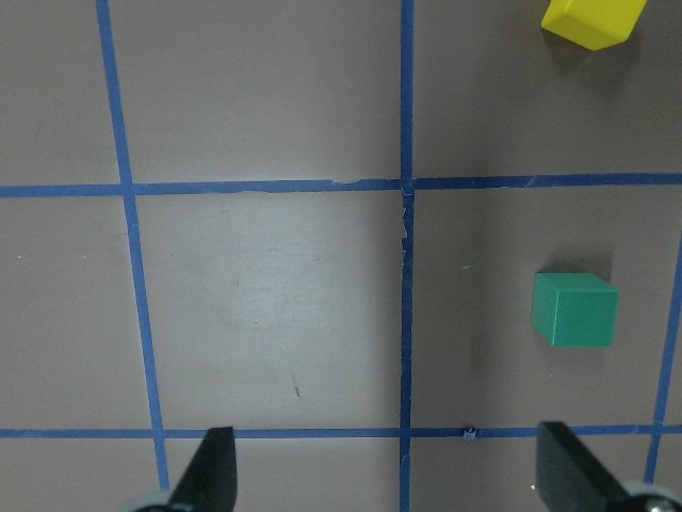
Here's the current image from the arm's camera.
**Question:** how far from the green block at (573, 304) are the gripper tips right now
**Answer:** 11.2 in.

